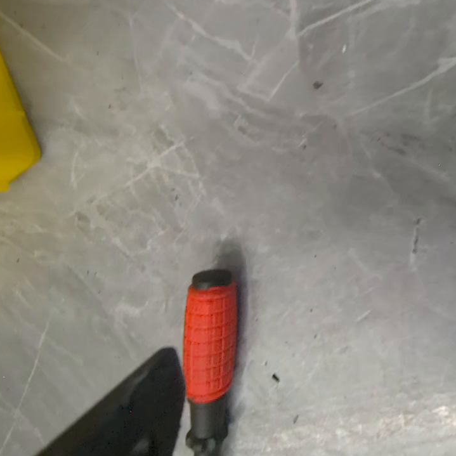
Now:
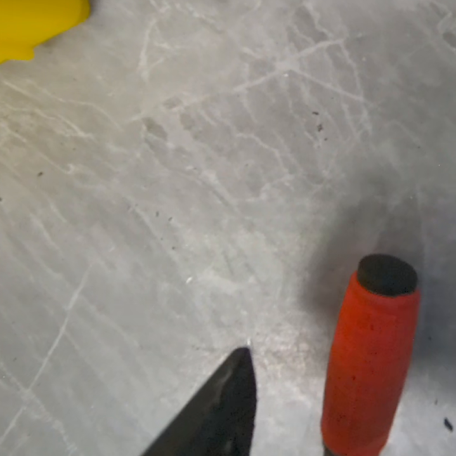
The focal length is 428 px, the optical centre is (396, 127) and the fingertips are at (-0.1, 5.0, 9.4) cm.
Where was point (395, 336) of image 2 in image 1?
[219, 316]
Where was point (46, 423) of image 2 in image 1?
[29, 432]
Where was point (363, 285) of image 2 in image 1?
[194, 287]
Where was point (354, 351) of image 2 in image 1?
[194, 330]
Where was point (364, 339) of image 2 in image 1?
[198, 321]
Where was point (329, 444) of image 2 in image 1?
[190, 397]
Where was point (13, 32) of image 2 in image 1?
out of view
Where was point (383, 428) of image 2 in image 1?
[220, 378]
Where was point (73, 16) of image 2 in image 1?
[30, 159]
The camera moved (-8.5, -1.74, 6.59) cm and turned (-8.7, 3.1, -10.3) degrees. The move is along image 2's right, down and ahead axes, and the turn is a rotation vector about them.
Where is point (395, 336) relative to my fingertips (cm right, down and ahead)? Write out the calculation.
In image 1: (219, 316)
Lens distortion: small
Without the rotation = (219, 316) rotated by (8.7, -3.1, 10.3) degrees = (176, 212)
Shift in x = 176 - 395 = -219 px
Pixels from centre = 176 - 396 = -220 px
Depth = (focal length * move right - pixels from centre * move ahead) / shift = (428 * (-8.5) - (-220) * 6.59) / (-219) = (-3638 - (-1449.8)) / (-219) = -2188.2 / (-219) = 10.0 cm
Right of the camera ~ 0.0 cm
Down from the camera ~ 4.6 cm
Offset = (right, down, depth) - fingertips = (0.0, 4.6, 10.0) - (-0.1, 5.0, 9.4) = (0.1, -0.4, 0.6) cm
Between the fingers? maybe
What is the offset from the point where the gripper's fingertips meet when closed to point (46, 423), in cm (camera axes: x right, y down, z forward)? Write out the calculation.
In image 1: (29, 432)
Lens distortion: small
Without the rotation = (29, 432) rotated by (8.7, -3.1, 10.3) degrees = (-23, 288)
Shift in y = 288 - 423 = -135 px
Pixels from centre = 288 - 127 = 161 px
Depth = (focal length * move down - pixels from centre * move ahead) / shift = (428 * (-1.74) - 161 * 6.59) / (-135) = (-744.72 - 1060.99) / (-135) = -1805.71 / (-135) = 13.4 cm
Right of the camera ~ -11.0 cm
Down from the camera ~ 8.8 cm
Offset = (right, down, depth) - fingertips = (-11.0, 8.8, 13.4) - (-0.1, 5.0, 9.4) = (-10.9, 3.8, 4.0) cm
Between the fingers? no
